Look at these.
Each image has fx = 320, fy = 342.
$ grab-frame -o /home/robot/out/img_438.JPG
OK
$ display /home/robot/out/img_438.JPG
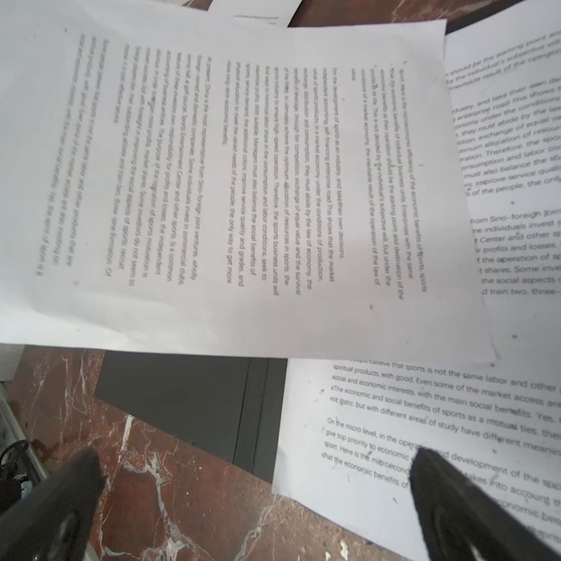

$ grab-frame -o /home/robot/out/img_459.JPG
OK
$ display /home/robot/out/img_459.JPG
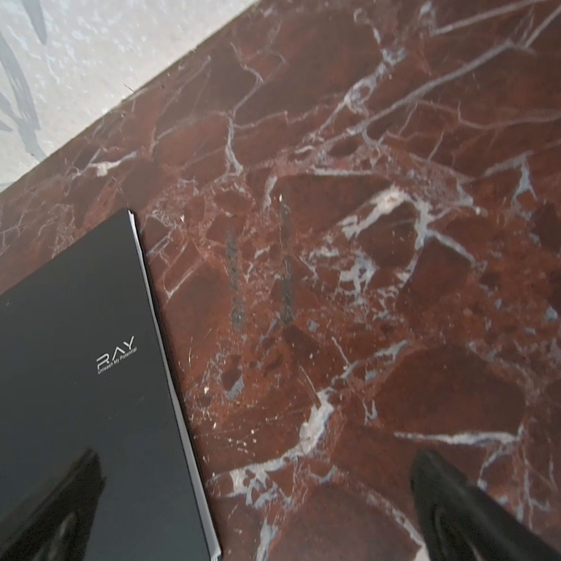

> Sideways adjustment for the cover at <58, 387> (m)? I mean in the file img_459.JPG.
0.178 m left, more or less.
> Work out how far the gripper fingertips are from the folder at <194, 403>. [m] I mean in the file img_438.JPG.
approx 0.203 m
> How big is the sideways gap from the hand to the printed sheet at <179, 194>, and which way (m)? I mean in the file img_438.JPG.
For the printed sheet at <179, 194>: 0.038 m left.
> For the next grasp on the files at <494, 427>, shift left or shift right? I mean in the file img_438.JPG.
The answer is right.
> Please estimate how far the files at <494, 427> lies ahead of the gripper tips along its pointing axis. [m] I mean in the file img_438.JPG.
0.046 m or so.
